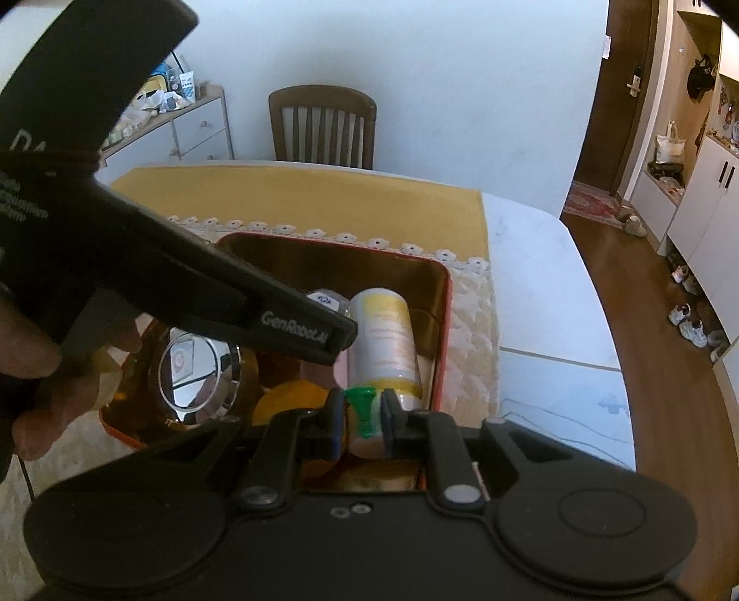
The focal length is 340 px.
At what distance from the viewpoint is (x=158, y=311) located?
0.067m

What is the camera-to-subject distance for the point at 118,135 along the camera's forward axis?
64.6 cm

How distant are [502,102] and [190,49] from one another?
1.124m

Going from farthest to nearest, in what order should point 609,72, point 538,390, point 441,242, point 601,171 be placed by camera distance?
1. point 601,171
2. point 609,72
3. point 441,242
4. point 538,390

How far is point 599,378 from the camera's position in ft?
0.781

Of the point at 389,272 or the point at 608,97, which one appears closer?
the point at 389,272

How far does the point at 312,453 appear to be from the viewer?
9.0 centimetres

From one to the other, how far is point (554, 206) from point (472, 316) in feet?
3.468

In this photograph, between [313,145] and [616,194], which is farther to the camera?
[616,194]

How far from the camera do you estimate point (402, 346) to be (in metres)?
0.196

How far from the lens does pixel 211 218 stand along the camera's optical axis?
0.386 metres

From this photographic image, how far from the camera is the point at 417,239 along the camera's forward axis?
1.161 ft

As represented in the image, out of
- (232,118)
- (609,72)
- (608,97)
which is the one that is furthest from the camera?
(608,97)

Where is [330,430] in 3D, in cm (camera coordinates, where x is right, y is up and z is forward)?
(-0.9, -3.2, 9.4)

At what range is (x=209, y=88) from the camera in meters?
0.959

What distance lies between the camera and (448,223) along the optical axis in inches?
14.81

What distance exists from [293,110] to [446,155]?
543 mm

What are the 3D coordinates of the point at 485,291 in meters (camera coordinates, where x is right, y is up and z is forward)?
(0.113, 0.023, 0.301)

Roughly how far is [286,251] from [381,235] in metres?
0.132

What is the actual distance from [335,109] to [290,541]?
110.2cm

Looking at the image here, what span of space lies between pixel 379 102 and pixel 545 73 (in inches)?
21.51

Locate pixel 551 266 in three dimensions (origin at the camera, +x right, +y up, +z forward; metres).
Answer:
(0.210, 0.056, 0.338)
